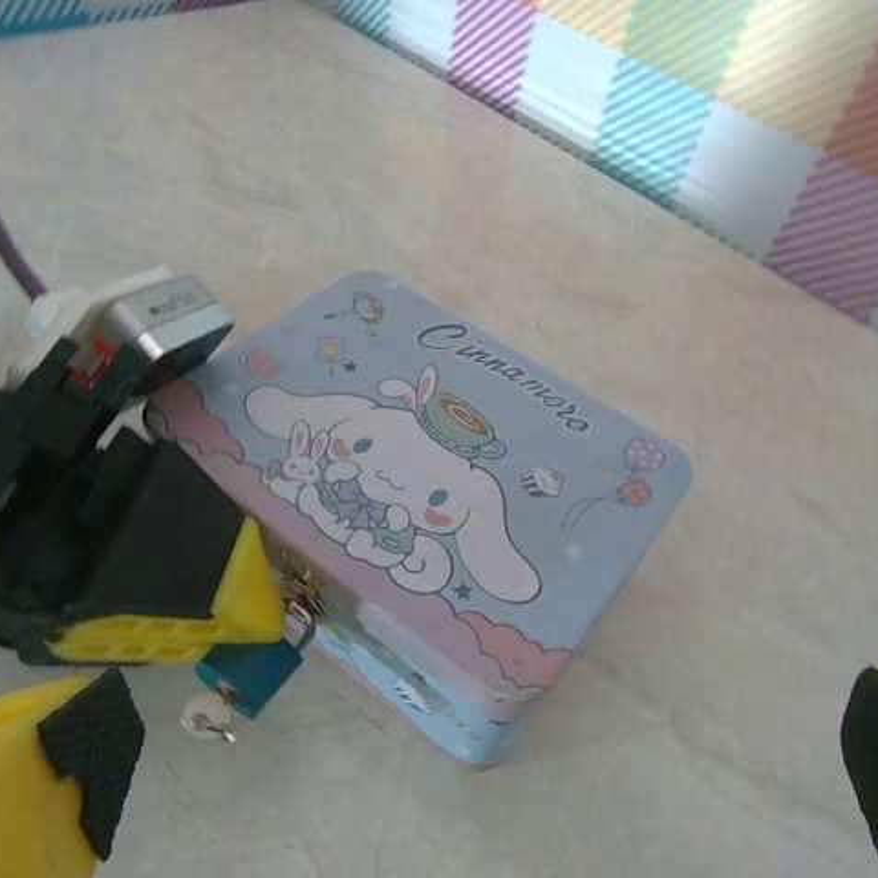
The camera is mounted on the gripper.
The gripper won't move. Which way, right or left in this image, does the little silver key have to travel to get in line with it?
Right
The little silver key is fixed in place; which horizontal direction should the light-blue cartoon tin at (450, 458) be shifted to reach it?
Left
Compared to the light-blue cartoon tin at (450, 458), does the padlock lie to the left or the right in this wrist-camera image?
Left
